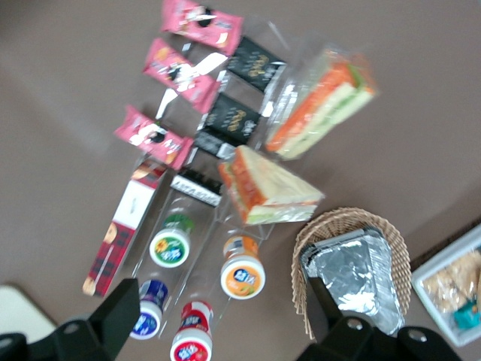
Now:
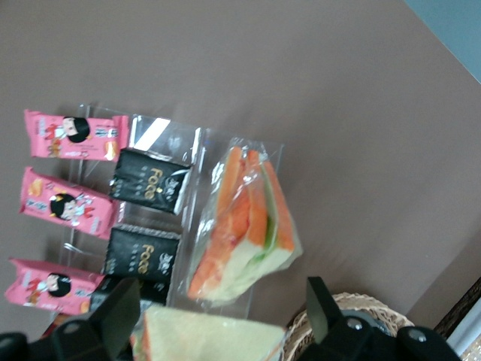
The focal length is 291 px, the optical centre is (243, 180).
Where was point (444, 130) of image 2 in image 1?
[470, 101]
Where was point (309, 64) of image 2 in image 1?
[381, 17]
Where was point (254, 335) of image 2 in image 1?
[304, 185]
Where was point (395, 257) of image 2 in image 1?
[401, 193]
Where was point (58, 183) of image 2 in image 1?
[180, 55]
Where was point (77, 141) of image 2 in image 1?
[201, 25]
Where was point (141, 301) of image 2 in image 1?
[230, 146]
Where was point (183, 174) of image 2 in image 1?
[279, 65]
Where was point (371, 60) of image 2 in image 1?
[431, 27]
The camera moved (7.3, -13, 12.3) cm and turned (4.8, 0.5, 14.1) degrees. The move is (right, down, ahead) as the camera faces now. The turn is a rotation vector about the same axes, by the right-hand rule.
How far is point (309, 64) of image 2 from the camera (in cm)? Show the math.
Match in image 1: (381, 17)
Lens distortion: small
Corrected for the turn = (381, 17) rotated by (-4.8, -0.5, -14.1) degrees = (333, 21)
Parallax in y = 21 - 64 = -43 px
Pixels from centre = 21 - 180 = -159 px
Depth = (focal length * move down - pixels from centre * move ahead) / parallax = (291 * (-13) - (-159) * 12.3) / (-43) = (-3783 - (-1955.7)) / (-43) = -1827.3 / (-43) = 42.5 cm
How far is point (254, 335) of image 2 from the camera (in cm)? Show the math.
Match in image 1: (304, 185)
Lens distortion: small
Corrected for the turn = (304, 185) rotated by (-4.8, -0.5, -14.1) degrees = (304, 194)
Parallax in y = 194 - 335 = -141 px
Pixels from centre = 194 - 180 = 14 px
Depth = (focal length * move down - pixels from centre * move ahead) / parallax = (291 * (-13) - 14 * 12.3) / (-141) = (-3783 - 172.2) / (-141) = -3955.2 / (-141) = 28.1 cm
